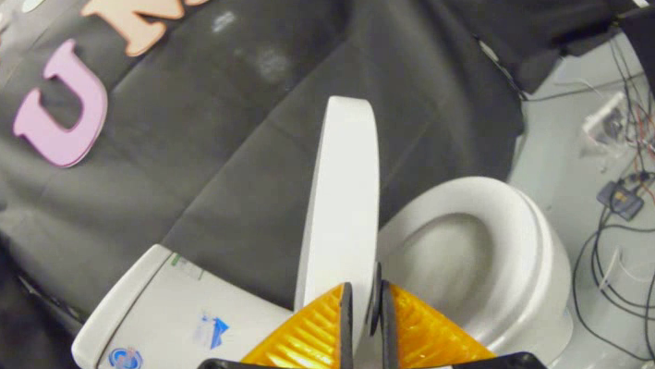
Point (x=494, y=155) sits 99.4 cm from the camera.
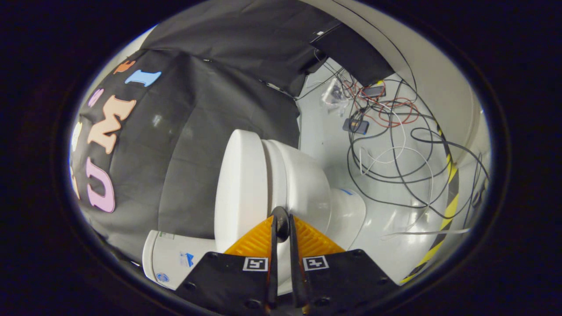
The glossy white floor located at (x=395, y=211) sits 29.6 cm from the camera.
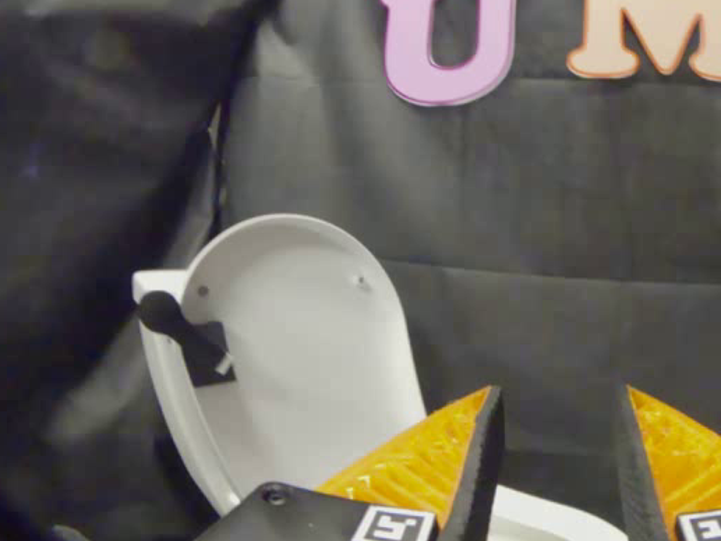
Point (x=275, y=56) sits 90.2 cm from the camera.
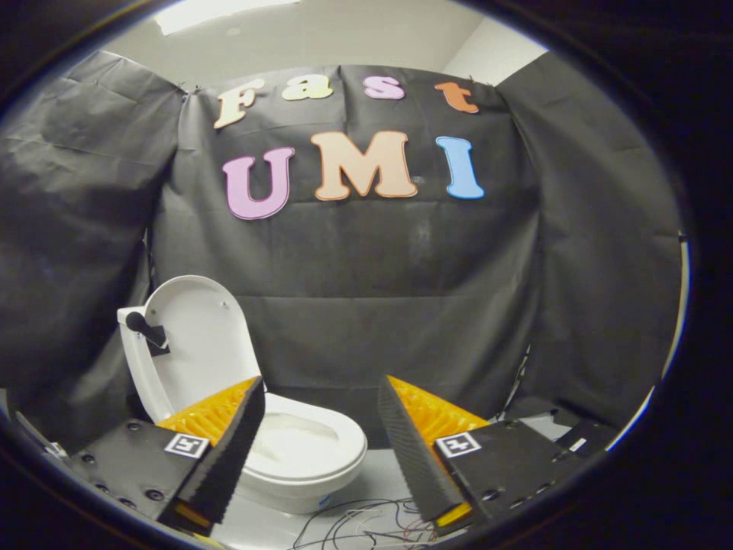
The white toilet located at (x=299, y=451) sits 40.2 cm from the camera.
